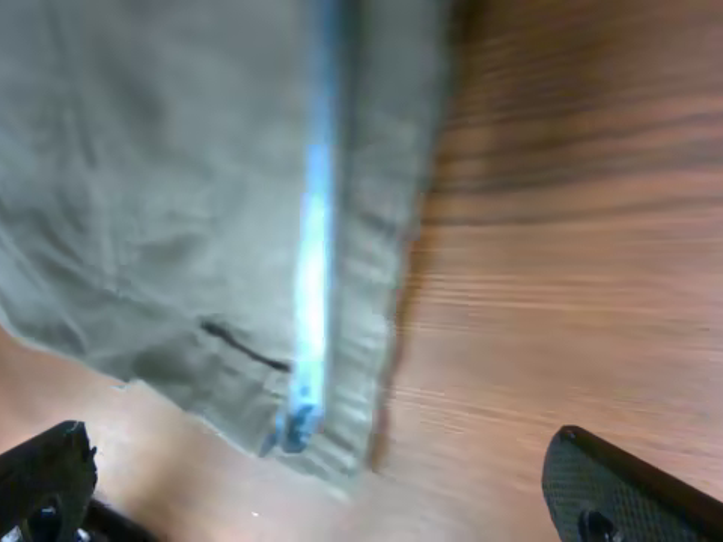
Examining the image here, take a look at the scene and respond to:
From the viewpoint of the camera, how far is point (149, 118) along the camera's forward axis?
201mm

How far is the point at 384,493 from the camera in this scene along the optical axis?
235 mm

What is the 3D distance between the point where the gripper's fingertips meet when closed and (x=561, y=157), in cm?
9.6

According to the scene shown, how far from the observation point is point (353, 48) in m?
0.146

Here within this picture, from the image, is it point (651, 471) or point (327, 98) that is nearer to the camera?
point (651, 471)

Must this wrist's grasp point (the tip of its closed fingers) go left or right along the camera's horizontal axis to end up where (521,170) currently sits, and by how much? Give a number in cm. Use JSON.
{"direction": "right", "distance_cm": 5.2}

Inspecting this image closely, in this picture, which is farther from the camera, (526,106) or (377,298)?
(377,298)

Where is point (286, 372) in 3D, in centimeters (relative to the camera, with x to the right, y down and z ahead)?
(-3.5, 4.8, 22.7)

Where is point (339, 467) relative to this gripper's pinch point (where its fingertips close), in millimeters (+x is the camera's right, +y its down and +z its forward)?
(-3, 63, 148)

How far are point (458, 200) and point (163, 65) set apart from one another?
0.416 feet

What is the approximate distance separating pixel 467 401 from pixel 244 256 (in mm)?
107

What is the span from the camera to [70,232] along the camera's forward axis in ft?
0.895

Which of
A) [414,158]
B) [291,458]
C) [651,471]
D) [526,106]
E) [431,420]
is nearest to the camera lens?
[651,471]

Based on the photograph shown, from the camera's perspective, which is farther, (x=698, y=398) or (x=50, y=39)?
(x=50, y=39)

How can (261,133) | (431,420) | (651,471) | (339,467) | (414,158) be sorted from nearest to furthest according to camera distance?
1. (651,471)
2. (414,158)
3. (261,133)
4. (431,420)
5. (339,467)

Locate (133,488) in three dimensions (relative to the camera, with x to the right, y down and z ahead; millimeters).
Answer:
(-216, 206, 444)

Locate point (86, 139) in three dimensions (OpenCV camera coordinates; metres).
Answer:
(-0.136, -0.065, 0.230)

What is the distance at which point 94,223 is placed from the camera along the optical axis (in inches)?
10.11

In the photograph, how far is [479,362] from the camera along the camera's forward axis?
0.173 metres

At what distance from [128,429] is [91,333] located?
12.5 cm

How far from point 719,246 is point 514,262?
0.048 meters

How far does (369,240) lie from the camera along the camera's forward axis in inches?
6.87

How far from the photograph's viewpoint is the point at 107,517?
0.527 metres

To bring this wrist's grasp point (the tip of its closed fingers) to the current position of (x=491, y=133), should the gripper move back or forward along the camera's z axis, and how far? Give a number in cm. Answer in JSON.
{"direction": "forward", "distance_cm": 4.4}

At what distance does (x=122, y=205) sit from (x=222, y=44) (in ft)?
0.362

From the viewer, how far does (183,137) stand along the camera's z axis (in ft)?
0.645
